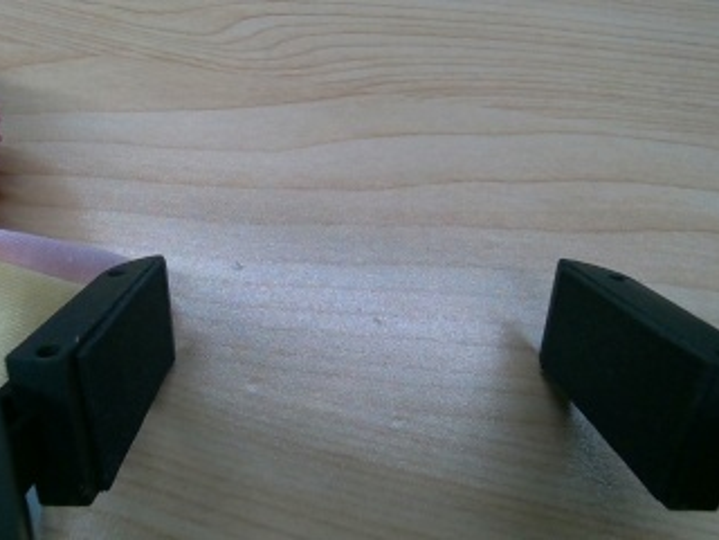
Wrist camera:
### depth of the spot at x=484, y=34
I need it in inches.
I'd estimate 5.9 in.

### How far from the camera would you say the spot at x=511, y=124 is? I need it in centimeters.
Around 13.3 cm.

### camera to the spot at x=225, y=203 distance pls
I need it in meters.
The depth is 0.115 m.

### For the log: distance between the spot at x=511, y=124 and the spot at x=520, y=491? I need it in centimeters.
9.0 cm or so.

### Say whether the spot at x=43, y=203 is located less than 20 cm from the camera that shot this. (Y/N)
Y

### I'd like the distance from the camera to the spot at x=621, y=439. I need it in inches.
Approximately 3.0 in.

